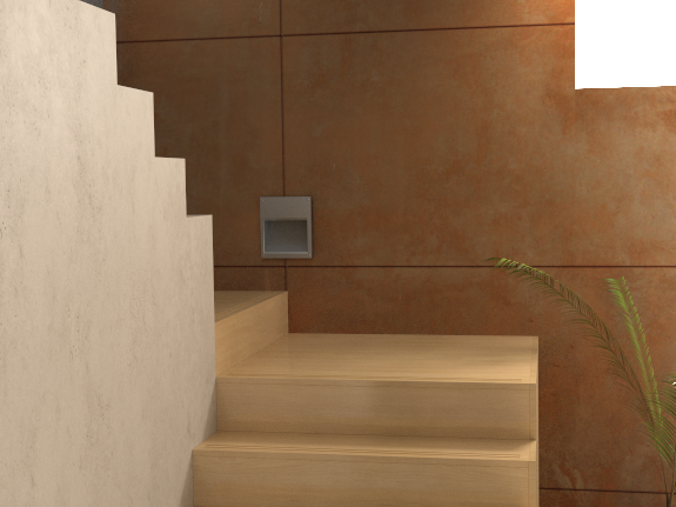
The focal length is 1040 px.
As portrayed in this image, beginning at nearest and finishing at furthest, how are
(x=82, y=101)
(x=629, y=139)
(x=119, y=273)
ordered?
(x=82, y=101) → (x=119, y=273) → (x=629, y=139)

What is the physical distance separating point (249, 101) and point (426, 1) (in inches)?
33.3

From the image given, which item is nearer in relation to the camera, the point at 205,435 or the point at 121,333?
the point at 121,333

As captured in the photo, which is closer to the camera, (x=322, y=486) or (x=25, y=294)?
(x=25, y=294)

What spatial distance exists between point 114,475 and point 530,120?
2316mm

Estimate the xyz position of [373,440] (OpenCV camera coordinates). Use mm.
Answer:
(112, 594, 3320)

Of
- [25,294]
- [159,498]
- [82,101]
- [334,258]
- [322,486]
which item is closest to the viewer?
[25,294]

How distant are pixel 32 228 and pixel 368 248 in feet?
7.42

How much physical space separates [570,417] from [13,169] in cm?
277

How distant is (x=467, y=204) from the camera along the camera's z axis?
14.0 ft

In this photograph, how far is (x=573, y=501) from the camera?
427 centimetres

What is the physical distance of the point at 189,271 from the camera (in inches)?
127

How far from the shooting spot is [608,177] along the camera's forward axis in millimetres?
4155

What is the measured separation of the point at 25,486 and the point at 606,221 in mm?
2685

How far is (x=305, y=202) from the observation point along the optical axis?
4384mm

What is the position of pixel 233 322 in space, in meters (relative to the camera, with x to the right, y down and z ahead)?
(-0.37, 0.24, 3.67)

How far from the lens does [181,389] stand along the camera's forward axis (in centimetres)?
316

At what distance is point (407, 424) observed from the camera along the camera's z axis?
3364mm

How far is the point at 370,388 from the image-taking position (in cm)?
338

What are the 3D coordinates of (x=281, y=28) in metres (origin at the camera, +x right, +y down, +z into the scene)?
(-0.24, -0.94, 4.37)

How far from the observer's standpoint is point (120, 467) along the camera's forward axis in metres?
2.70

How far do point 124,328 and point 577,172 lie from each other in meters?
2.16

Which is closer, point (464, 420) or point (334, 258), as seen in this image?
point (464, 420)
